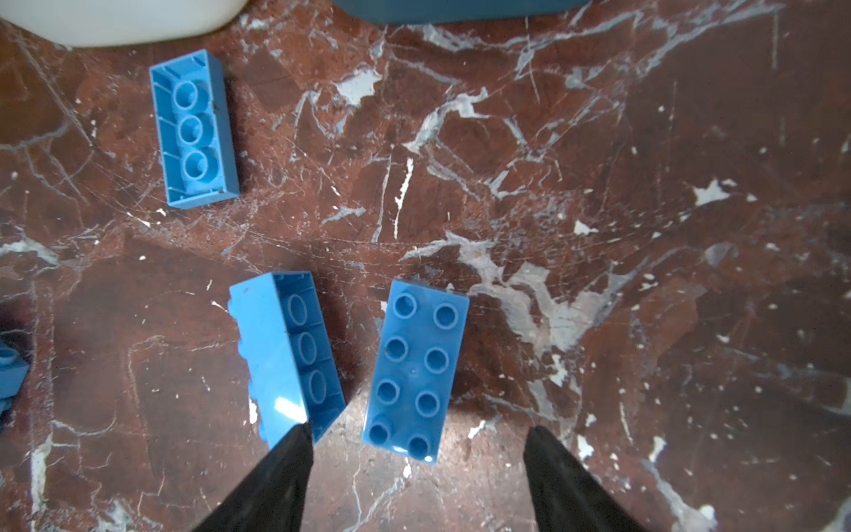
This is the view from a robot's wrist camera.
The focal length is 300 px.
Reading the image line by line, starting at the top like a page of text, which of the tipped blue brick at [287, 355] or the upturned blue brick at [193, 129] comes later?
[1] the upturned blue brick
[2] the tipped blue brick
2
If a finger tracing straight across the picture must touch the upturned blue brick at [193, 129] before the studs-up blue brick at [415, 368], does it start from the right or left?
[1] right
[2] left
2
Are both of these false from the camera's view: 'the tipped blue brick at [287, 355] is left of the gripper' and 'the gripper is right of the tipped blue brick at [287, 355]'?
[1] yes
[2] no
2
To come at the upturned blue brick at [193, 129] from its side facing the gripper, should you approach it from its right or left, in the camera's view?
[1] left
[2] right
2
